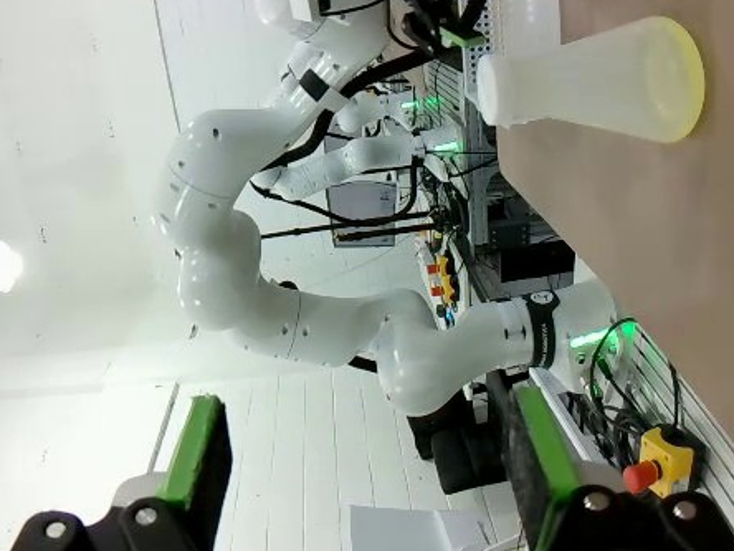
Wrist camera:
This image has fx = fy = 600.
Which of the spot at pixel x=663, y=488 and the spot at pixel x=463, y=234 is at the front, depth-wise?
(1) the spot at pixel x=663, y=488
(2) the spot at pixel x=463, y=234
1
Which of the spot at pixel x=144, y=392 and the spot at pixel x=581, y=419 is at the front, depth-wise?
(1) the spot at pixel x=144, y=392
(2) the spot at pixel x=581, y=419
2
Which of the spot at pixel x=71, y=444 and the spot at pixel x=227, y=14 is at the front, depth-wise?
(1) the spot at pixel x=227, y=14
(2) the spot at pixel x=71, y=444
2
Estimate the real-world distance between the spot at pixel x=227, y=14 and the spot at pixel x=144, y=392.
(1) 2.55 metres
(2) 1.33 metres
1
What's the distance from my viewpoint to the spot at pixel x=20, y=214?
(1) 5.79 metres
(2) 4.01 metres
2
Taking depth into account, what's the distance between the spot at pixel x=463, y=234 and the spot at pixel x=663, y=488?
(1) 2.71 metres
(2) 1.48 metres
(3) 0.81 metres
(4) 0.44 metres
2
